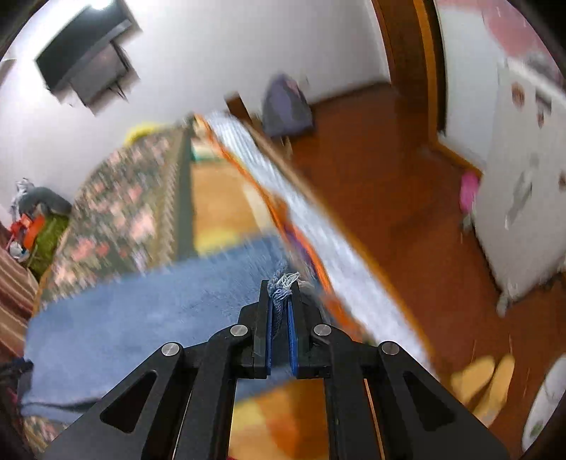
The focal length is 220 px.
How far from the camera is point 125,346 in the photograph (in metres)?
0.14

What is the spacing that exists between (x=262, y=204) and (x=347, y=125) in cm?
133.1

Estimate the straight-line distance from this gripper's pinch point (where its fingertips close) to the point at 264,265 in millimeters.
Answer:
44

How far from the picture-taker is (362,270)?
25.6 cm

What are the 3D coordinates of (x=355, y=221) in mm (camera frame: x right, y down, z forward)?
(325, -55, 870)

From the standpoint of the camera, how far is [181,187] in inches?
12.59

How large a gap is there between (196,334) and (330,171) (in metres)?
1.08

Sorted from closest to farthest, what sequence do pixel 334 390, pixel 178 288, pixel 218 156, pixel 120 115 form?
1. pixel 334 390
2. pixel 178 288
3. pixel 218 156
4. pixel 120 115

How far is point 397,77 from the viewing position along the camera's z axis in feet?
4.25

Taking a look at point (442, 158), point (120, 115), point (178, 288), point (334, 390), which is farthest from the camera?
point (120, 115)

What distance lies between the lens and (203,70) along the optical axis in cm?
108.5

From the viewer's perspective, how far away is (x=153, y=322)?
0.487ft

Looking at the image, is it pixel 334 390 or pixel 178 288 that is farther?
pixel 178 288

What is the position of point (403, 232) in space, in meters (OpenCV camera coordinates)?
(0.496, -0.007, 0.764)

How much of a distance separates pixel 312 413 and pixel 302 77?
1.83 meters

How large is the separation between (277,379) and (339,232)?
23.4 cm

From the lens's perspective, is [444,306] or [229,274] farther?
[444,306]

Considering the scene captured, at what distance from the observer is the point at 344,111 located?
1418 mm

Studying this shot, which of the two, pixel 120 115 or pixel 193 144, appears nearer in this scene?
pixel 193 144

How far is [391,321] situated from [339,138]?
1274mm

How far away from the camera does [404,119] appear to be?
1167mm

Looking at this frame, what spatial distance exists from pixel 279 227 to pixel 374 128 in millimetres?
1322

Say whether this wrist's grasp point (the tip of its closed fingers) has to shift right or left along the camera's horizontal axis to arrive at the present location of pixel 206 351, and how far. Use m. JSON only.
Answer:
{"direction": "left", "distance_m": 0.025}

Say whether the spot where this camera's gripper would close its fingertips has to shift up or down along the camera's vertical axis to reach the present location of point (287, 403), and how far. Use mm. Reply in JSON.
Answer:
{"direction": "down", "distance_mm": 81}

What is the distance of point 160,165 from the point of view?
0.41m

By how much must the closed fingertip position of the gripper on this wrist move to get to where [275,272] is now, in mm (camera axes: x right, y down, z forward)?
(-3, -8, 34)

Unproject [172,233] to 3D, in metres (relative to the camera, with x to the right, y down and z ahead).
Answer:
(-0.139, -0.002, 0.263)
